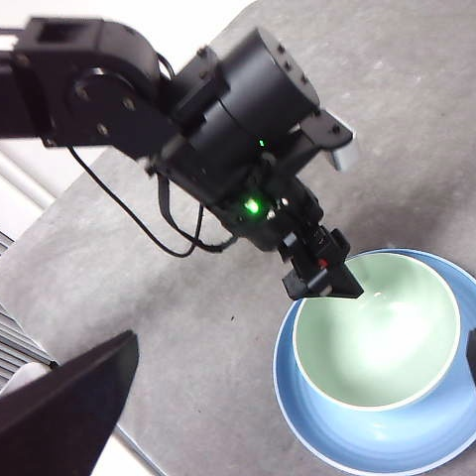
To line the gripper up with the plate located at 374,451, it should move 5.5 cm right and 20.9 cm down.
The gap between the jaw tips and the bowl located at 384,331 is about 29.5 cm.
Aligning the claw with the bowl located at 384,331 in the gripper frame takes 7.3 cm right and 15.4 cm down.
